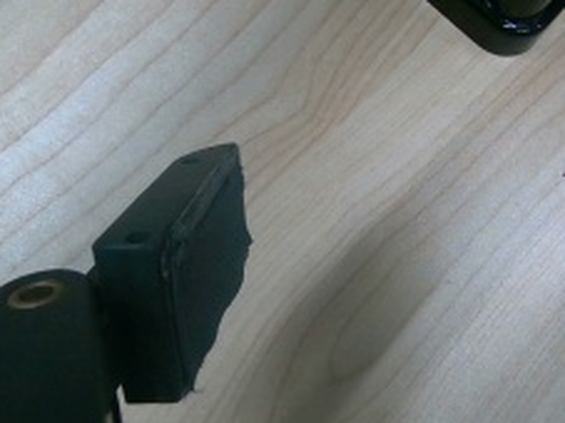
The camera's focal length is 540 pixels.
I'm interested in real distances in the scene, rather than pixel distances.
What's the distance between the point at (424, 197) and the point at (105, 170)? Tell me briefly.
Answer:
~8.4 cm
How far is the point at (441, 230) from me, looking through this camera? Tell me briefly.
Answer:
About 14.5 cm from the camera.
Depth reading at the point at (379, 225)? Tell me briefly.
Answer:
Depth: 14.5 cm.
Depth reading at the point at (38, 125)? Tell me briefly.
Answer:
15.1 cm.
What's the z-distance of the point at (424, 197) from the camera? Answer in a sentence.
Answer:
That's 14.6 cm.
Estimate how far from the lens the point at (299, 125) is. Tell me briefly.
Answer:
About 15.0 cm.
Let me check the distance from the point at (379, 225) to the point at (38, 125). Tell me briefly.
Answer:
About 9.2 cm, straight-line.
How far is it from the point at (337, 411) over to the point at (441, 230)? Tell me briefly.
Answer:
Close to 5.5 cm.
